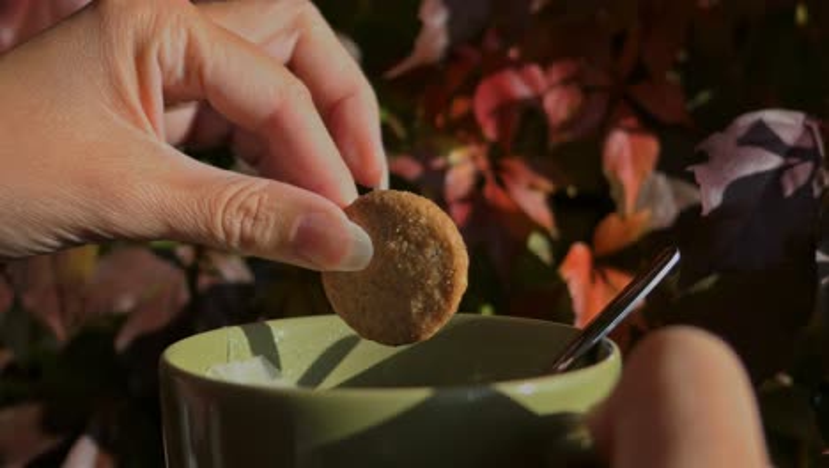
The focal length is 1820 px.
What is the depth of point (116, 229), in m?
0.542
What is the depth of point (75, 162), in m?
0.527
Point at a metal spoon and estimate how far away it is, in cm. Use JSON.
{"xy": [617, 309], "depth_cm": 49.7}
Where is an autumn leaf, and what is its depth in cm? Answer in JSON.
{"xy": [137, 291], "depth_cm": 70.9}
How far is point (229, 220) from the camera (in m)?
0.535
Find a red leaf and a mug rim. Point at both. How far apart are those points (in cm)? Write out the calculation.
Red leaf: at (755, 155), depth: about 59.0 cm
Mug rim: at (401, 390), depth: about 44.1 cm
Offset in the image plane: about 13.1 cm
Depth offset = 59.0 - 44.1 = 14.9 cm
Total distance = sqrt(offset in the image plane^2 + depth offset^2) = sqrt(13.1^2 + 14.9^2) = 19.8 cm
